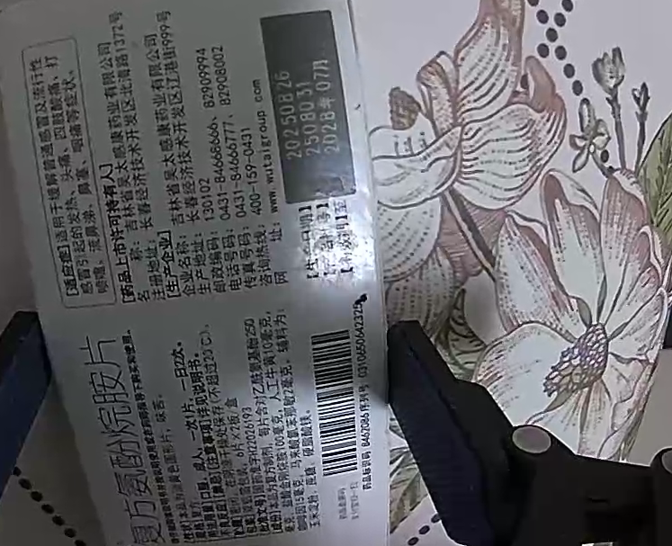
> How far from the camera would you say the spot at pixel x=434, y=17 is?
about 0.110 metres
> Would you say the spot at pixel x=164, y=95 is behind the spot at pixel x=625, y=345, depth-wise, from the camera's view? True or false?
false
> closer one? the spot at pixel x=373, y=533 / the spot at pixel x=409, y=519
the spot at pixel x=373, y=533
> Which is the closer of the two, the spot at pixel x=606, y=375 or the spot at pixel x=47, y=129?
the spot at pixel x=47, y=129
